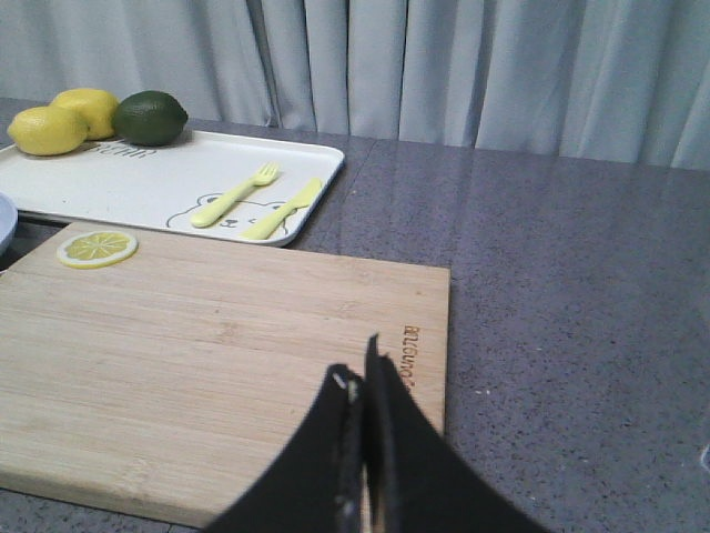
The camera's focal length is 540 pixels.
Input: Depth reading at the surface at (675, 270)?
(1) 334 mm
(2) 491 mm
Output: 2
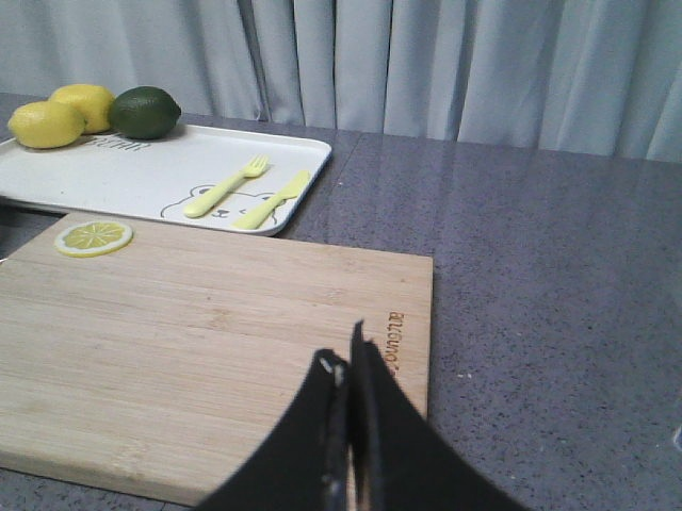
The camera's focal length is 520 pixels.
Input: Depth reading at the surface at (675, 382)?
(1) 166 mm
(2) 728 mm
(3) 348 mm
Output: 3
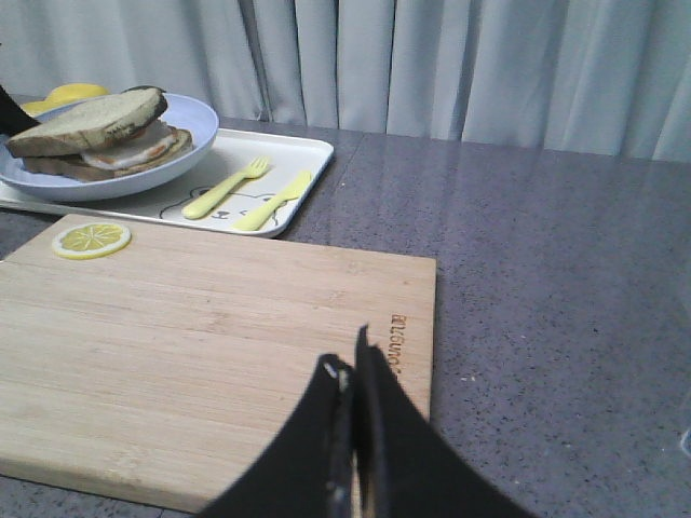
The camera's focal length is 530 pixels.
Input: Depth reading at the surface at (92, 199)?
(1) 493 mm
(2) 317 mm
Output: 1
